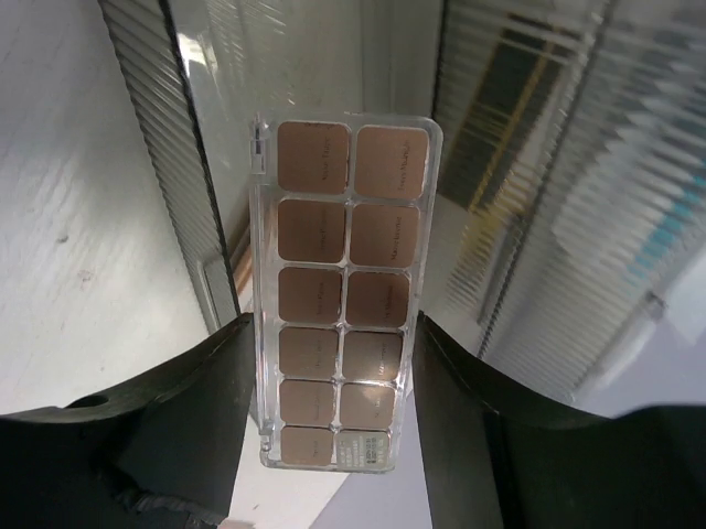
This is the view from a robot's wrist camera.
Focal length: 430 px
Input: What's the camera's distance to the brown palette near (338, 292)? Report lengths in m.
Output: 0.128
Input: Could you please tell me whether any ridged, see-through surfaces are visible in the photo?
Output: Yes, there are ridged, see-through surfaces in the photo.
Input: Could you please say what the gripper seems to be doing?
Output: Holding a flat, clear-framed item.
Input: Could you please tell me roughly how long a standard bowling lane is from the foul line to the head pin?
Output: It is about 60 feet, or roughly 18 metres, long.
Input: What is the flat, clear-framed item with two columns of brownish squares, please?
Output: A makeup palette.
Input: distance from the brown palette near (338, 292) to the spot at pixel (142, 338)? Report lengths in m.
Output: 0.134
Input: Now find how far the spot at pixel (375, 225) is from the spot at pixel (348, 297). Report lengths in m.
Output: 0.023
